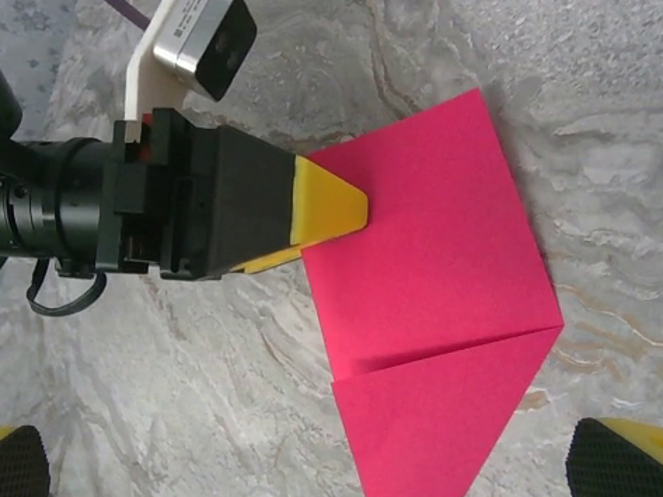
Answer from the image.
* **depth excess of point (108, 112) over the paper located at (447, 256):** 300 millimeters
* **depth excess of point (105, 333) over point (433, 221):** 206 millimeters
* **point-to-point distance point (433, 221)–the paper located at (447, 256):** 16 millimeters
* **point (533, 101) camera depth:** 223 millimeters
